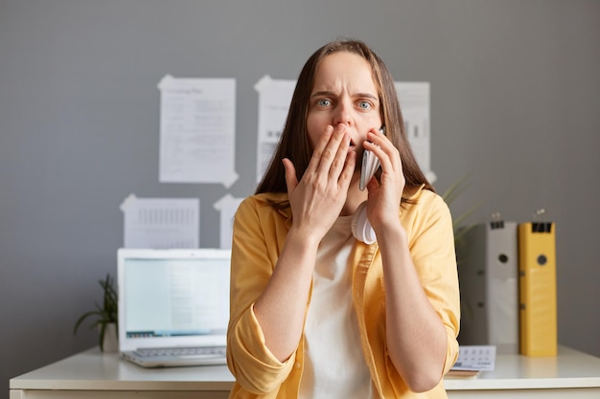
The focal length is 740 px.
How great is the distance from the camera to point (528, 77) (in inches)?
86.5

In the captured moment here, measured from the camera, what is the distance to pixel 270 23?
2199 mm

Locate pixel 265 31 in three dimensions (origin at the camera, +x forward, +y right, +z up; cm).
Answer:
(220, -10, 50)

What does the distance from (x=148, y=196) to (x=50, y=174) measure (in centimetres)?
30

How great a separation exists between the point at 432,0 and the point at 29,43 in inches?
47.5

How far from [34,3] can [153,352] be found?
1129mm

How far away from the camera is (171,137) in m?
2.18

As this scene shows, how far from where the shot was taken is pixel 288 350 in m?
1.01

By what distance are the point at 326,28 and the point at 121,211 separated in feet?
2.66

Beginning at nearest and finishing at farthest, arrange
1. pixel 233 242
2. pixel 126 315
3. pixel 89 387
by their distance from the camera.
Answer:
pixel 233 242, pixel 89 387, pixel 126 315

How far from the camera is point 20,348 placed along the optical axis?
2143 mm

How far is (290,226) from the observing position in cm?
115

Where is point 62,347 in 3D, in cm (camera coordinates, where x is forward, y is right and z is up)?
(215, -69, -43)

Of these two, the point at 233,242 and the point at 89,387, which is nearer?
the point at 233,242

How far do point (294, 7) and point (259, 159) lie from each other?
18.4 inches

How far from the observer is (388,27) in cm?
220

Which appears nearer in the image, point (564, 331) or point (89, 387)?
point (89, 387)

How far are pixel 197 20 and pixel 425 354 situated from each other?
4.86 feet

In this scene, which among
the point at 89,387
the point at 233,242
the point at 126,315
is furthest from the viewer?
the point at 126,315

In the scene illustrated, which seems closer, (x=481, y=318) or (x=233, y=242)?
(x=233, y=242)

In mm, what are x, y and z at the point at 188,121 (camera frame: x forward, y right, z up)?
(2180, -329, 229)

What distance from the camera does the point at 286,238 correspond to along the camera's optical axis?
1073 mm

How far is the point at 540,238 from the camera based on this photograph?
1.86 m
